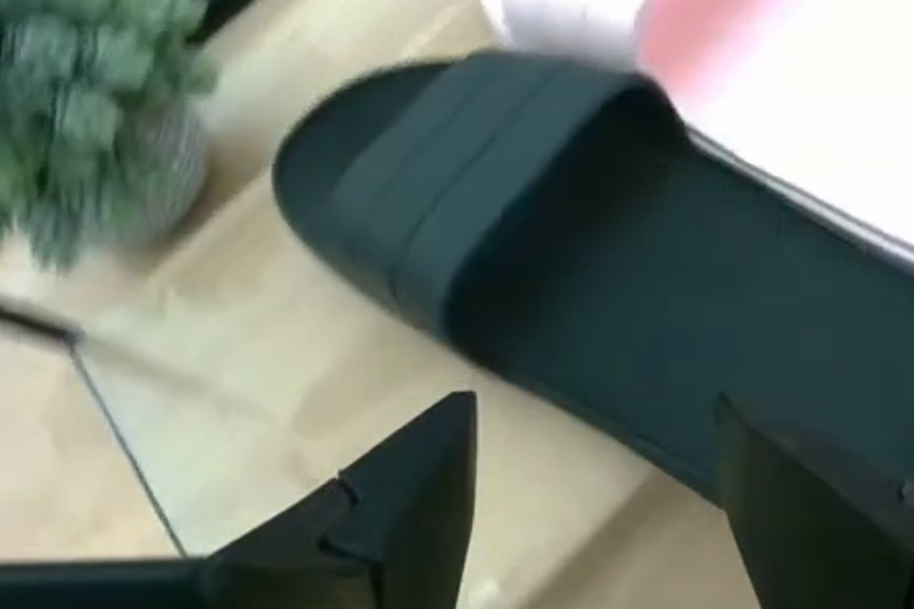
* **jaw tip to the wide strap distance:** 9.2 centimetres.
